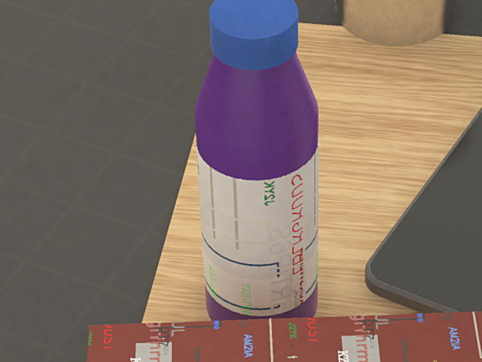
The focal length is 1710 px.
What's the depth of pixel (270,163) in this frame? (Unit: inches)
23.4
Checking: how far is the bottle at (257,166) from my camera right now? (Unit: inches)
23.4
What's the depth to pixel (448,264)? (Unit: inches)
26.4
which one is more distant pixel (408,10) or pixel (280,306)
pixel (408,10)
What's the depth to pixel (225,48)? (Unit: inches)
22.5
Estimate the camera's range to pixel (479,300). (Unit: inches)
25.8
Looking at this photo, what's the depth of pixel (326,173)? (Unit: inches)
28.5
